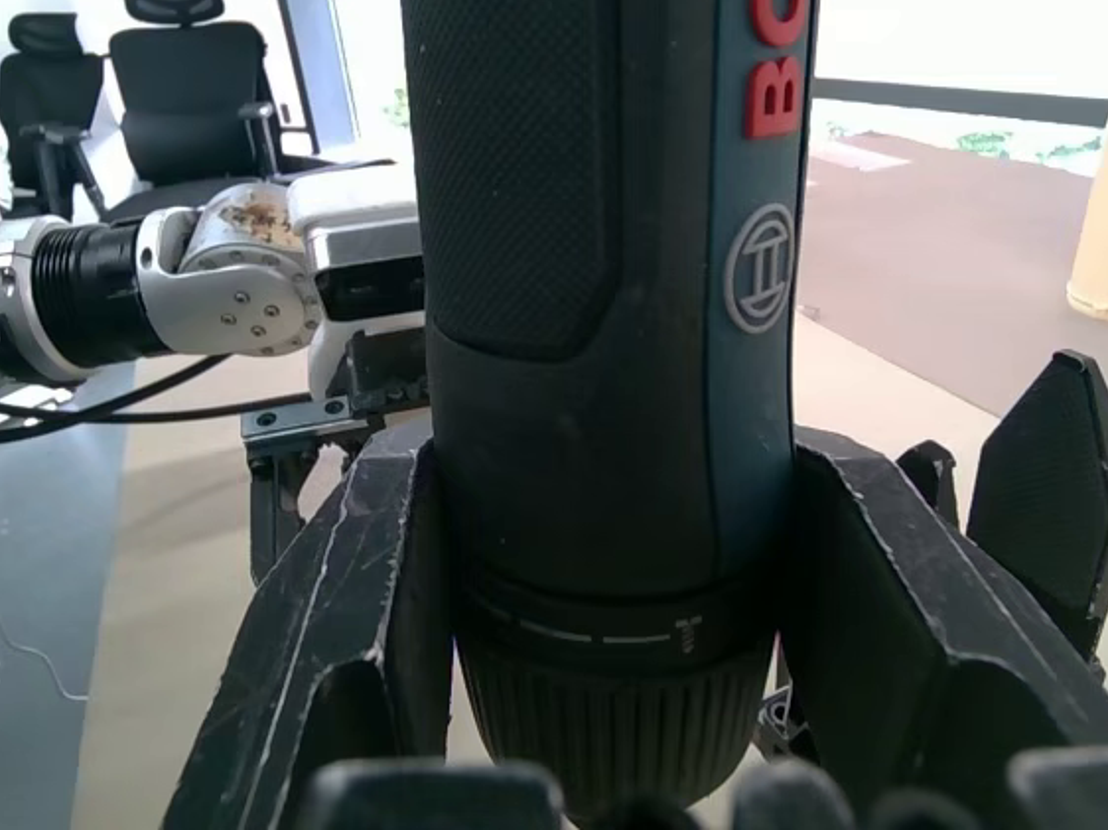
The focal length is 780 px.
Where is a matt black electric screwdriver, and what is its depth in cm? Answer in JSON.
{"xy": [612, 36], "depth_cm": 5.7}
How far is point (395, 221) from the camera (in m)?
0.200
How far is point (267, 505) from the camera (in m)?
0.197
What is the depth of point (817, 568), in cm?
7.6
